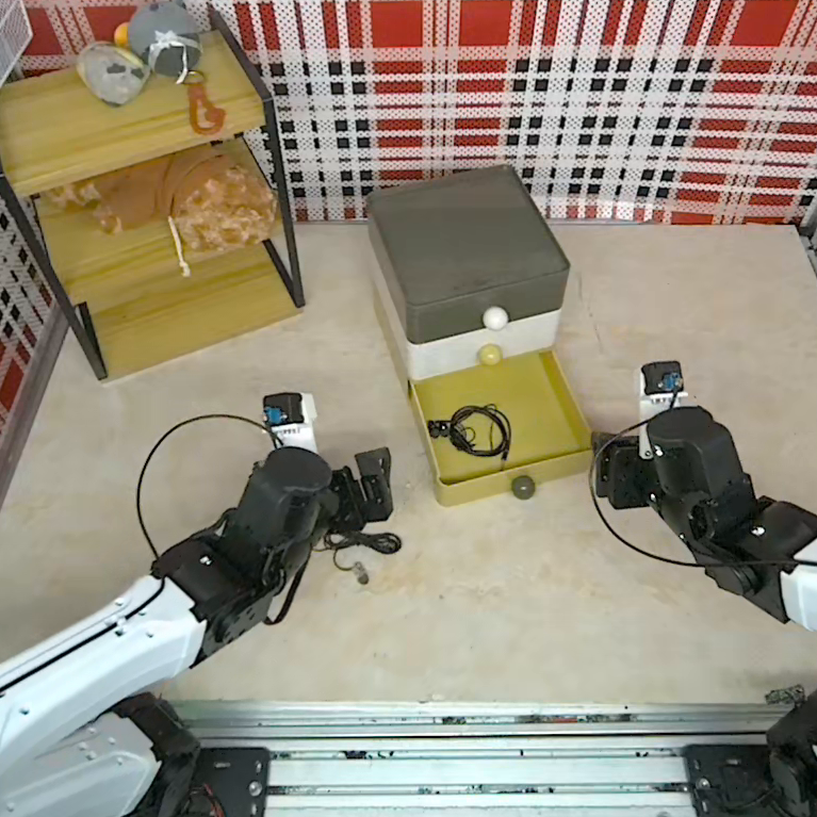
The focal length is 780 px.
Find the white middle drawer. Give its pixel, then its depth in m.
(538, 335), 0.969 m
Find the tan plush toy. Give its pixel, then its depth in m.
(217, 198), 0.900 m
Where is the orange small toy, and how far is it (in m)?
(207, 118), 0.872 m
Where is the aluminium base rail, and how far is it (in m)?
(406, 801), 0.747 m
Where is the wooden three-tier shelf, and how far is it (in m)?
(158, 225), 0.967 m
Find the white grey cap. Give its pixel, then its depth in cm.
(115, 72), 84.8 cm
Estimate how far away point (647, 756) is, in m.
0.78
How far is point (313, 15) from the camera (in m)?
1.00
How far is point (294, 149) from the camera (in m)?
1.19
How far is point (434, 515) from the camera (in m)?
0.94
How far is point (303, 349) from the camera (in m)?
1.10
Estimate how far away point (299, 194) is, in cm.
126.4
